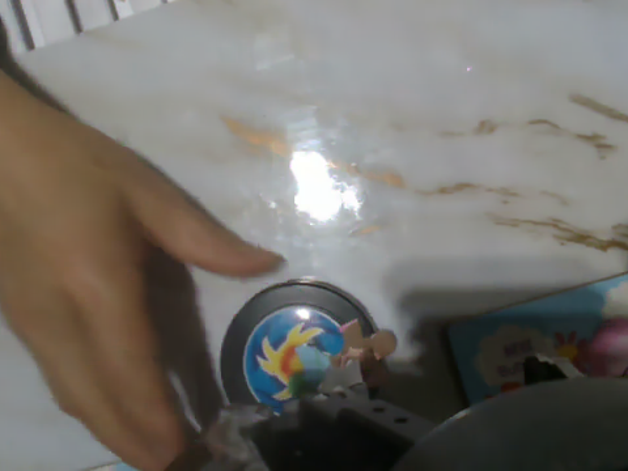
distance from camera to the point at (x=523, y=168) = 11.3 inches.
estimated depth of the point at (x=138, y=382) = 9.0 inches.
3D dist the point at (x=523, y=168) to the point at (x=127, y=155) = 7.3 inches.
range to the point at (x=194, y=355) = 11.7 inches.
nearest pick (the point at (x=43, y=323), the point at (x=499, y=47)) = The point at (x=43, y=323).
